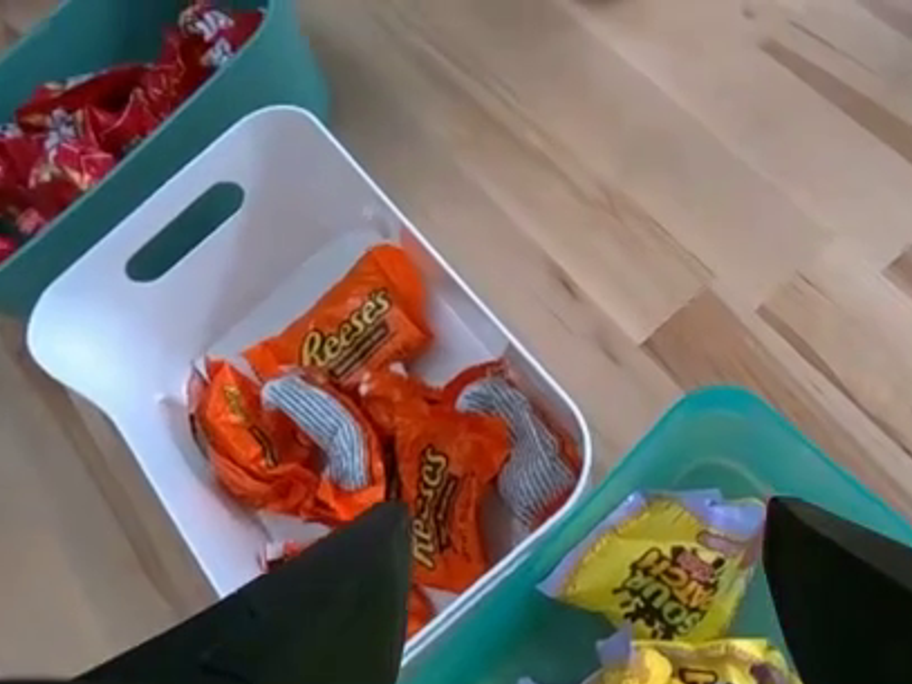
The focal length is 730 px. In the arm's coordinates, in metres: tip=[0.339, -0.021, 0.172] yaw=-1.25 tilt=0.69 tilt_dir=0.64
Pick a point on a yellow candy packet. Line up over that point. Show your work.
Yellow candy packet: pixel (657, 570)
Spot straight below the gripper: (671, 580)
Gap right in the image: about -0.004 m
Gap up in the image: about 0.003 m
Image right, in the arm's axes = (cos(yaw), sin(yaw)) = (cos(-1.25), sin(-1.25)) = (0.315, -0.949)
Image up, in the arm's axes = (-sin(yaw), cos(yaw)) = (0.949, 0.315)
Move = gap right * image right + gap up * image up = -0.004 * (0.315, -0.949) + 0.003 * (0.949, 0.315) = (0.002, 0.005) m
Target = tip + move = (0.339, -0.021) + (0.002, 0.005) = (0.341, -0.016) m
Distance to move = sqrt(0.002^2 + 0.005^2) = 0.005 m
Already lined up (within 0.02 m)? 0.005 < 0.02, so yes
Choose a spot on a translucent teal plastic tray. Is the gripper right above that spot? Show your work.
Translucent teal plastic tray: pixel (722, 445)
Spot straight below the gripper: (671, 580)
Gap right in the image: about 0.020 m
Gap up in the image: about 0.048 m
Image right, in the arm's axes = (cos(yaw), sin(yaw)) = (cos(-1.25), sin(-1.25)) = (0.315, -0.949)
Image up, in the arm's axes = (-sin(yaw), cos(yaw)) = (0.949, 0.315)
Move = gap right * image right + gap up * image up = 0.020 * (0.315, -0.949) + 0.048 * (0.949, 0.315) = (0.052, -0.004) m
Target = tip + move = (0.339, -0.021) + (0.052, -0.004) = (0.391, -0.025) m
Distance to move = sqrt(0.052^2 + (-0.004)^2) = 0.052 m
Lined up (within 0.02 m)? 0.052 >= 0.02, so no
